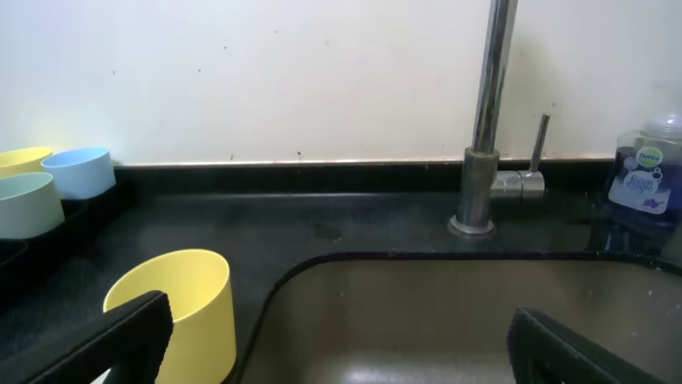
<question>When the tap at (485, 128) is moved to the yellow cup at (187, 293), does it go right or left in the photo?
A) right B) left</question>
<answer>B) left</answer>
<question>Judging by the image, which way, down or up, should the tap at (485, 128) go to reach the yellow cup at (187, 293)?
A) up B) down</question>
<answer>B) down</answer>
